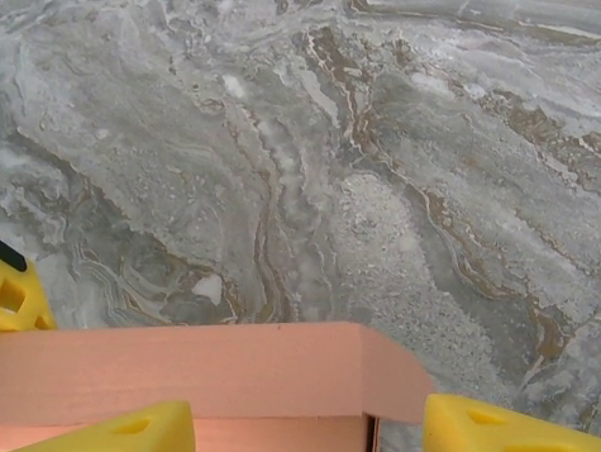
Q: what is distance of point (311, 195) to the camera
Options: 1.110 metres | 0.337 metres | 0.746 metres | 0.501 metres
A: 0.337 metres
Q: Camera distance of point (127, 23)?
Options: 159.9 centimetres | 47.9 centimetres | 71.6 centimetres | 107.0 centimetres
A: 47.9 centimetres
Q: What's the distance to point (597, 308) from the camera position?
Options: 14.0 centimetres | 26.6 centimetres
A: 26.6 centimetres
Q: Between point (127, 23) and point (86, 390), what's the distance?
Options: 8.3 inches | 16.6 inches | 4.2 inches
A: 16.6 inches
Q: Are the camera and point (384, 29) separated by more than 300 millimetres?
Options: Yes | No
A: Yes
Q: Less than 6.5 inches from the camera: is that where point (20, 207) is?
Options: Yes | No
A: No
